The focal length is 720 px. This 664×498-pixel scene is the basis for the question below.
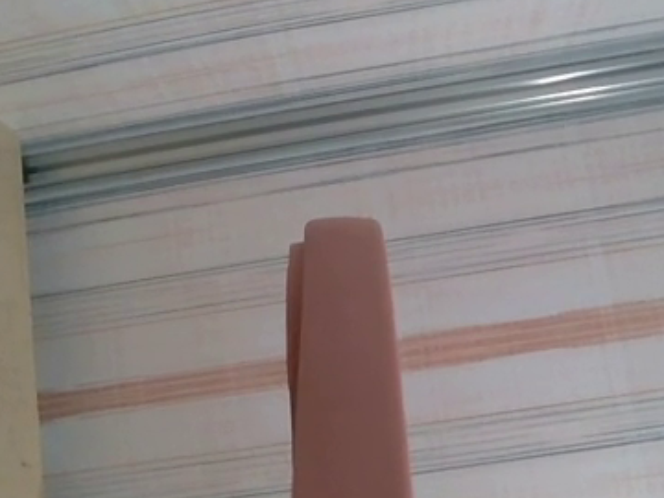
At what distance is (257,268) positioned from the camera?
0.764 m

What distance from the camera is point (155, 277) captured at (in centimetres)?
77.2

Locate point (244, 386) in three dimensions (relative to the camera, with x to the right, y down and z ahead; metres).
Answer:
(-0.091, 0.142, 0.737)

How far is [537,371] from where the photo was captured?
715mm

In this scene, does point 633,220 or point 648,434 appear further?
point 633,220

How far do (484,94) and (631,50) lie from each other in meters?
0.151

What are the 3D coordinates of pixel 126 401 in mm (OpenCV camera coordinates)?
(-216, 160, 744)

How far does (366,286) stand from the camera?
0.093m

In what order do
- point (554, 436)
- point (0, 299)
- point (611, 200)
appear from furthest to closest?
point (611, 200), point (554, 436), point (0, 299)

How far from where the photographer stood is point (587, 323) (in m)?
0.721

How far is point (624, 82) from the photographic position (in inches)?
29.75

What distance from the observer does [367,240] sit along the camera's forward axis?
0.099m

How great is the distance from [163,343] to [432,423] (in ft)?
0.959

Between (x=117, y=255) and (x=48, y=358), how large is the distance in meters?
0.132

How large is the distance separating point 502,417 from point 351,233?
65.2 cm

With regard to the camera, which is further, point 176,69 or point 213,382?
point 213,382

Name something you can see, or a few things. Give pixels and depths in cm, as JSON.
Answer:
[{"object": "pink phone case", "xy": [347, 436], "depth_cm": 7.7}]

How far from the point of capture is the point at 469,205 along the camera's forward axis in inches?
29.93
